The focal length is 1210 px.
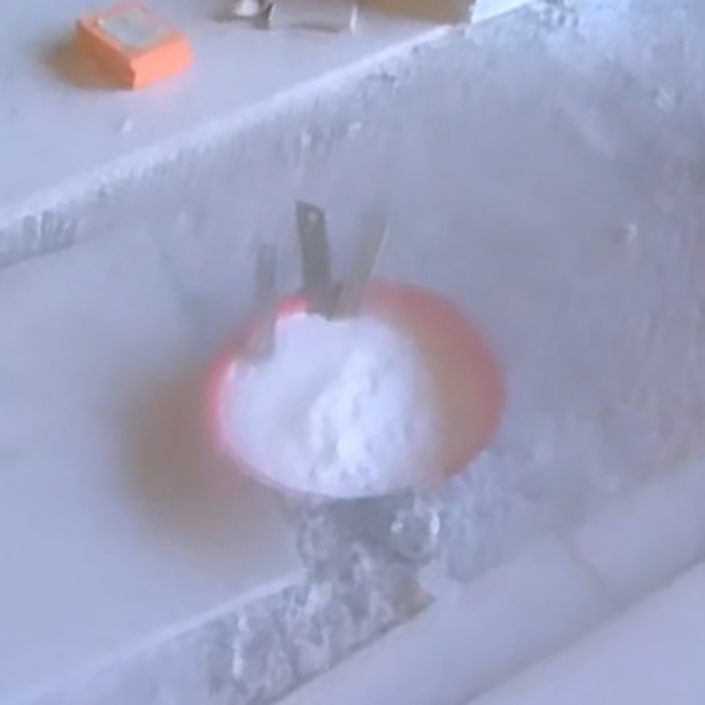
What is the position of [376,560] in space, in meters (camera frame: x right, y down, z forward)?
(0.013, 0.110, 0.681)

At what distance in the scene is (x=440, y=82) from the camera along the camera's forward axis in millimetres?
979

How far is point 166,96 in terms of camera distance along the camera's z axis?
3.180ft

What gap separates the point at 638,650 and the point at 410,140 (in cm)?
44.9

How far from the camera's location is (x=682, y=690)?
0.59m

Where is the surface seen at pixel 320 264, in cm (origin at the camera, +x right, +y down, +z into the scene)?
(-2.0, -5.6, 76.2)

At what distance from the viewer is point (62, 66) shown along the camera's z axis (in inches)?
38.89

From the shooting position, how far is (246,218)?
86.2cm

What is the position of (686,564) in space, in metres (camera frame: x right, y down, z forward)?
(0.172, 0.106, 0.648)

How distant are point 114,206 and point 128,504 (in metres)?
0.28

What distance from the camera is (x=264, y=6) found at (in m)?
1.03

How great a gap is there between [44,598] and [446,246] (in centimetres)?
34.8

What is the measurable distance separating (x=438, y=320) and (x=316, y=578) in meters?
0.18

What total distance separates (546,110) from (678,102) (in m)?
0.10

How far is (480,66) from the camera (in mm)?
988

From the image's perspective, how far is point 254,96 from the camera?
3.187 ft

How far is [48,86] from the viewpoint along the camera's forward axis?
39.05 inches
